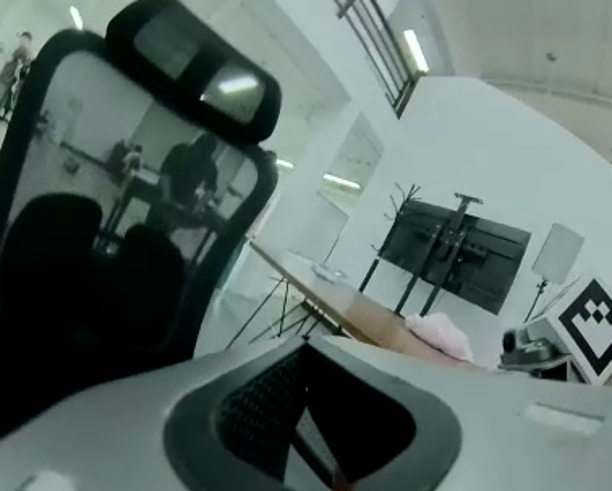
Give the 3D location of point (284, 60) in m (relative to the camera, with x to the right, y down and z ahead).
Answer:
(-0.271, -2.248, 2.495)

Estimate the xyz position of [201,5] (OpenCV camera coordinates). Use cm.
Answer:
(-119.3, -266.1, 186.8)

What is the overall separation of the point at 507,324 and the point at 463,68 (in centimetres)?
489.3

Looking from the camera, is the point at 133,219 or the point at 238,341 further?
the point at 238,341

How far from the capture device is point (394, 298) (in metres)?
2.187

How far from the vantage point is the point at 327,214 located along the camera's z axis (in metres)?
3.450

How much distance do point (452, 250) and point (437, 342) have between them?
4.231 feet

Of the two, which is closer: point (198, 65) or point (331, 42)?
point (198, 65)

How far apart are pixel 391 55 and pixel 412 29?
158.5cm

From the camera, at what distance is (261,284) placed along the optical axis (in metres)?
2.514

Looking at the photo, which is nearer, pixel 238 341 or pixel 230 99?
pixel 230 99

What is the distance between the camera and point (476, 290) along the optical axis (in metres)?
1.666

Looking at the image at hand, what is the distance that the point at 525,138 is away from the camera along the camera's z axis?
190.3 cm

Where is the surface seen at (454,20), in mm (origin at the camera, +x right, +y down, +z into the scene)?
(2637, -3873, 2843)

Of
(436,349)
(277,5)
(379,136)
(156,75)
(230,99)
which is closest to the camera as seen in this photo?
(156,75)

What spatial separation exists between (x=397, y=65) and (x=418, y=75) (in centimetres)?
60.4

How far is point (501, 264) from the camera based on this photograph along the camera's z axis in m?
1.606

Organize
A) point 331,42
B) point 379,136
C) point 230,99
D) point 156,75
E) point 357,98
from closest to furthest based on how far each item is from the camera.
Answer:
point 156,75 < point 230,99 < point 331,42 < point 357,98 < point 379,136

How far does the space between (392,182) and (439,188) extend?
0.578 metres

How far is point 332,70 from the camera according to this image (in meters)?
1.976

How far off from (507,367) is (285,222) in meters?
2.306

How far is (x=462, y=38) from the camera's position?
10.453 ft

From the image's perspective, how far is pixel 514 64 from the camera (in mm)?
3395
